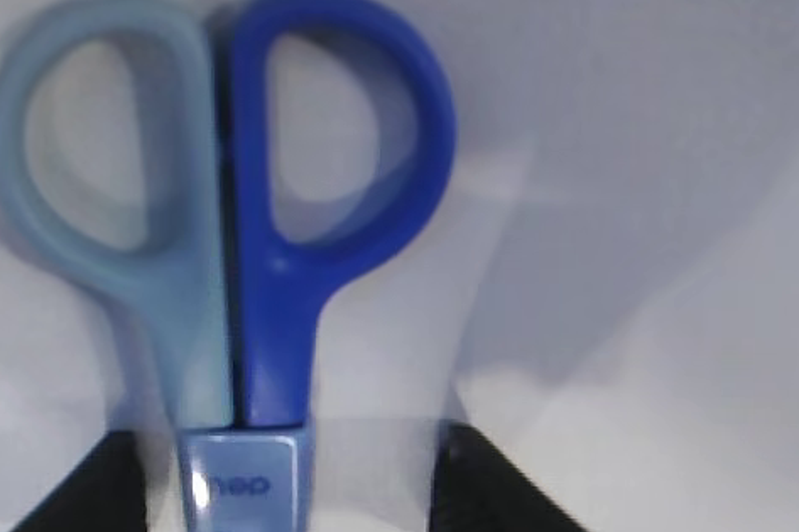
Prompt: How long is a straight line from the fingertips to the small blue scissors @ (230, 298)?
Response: About 3.0 cm.

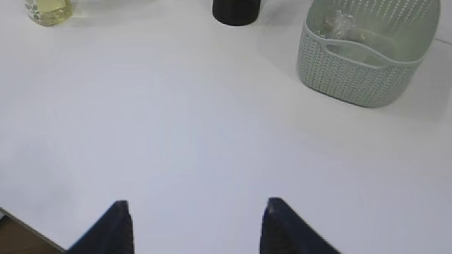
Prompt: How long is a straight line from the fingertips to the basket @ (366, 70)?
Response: About 41.4 cm.

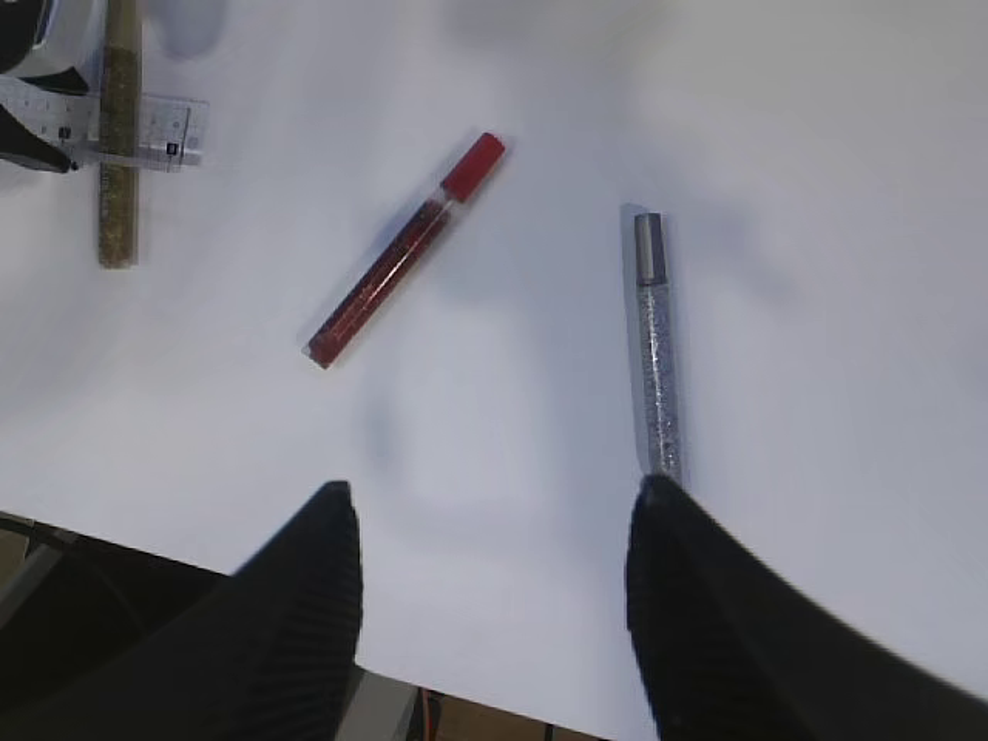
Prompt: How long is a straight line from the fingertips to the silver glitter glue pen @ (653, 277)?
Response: About 23.8 cm.

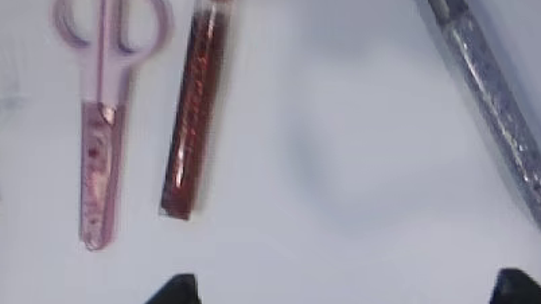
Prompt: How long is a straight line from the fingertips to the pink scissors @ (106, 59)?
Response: About 21.2 cm.

